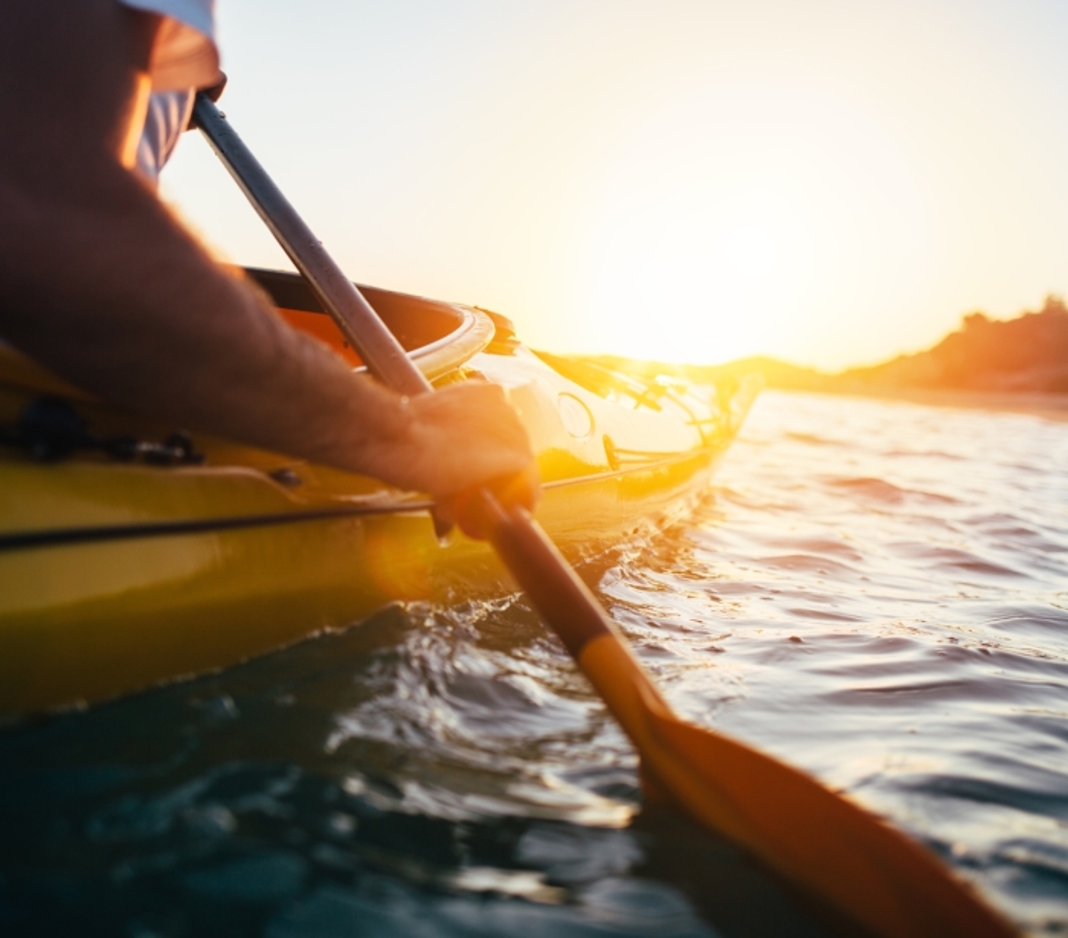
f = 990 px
depth of the paddle shaft at pixel (409, 382):
63 cm
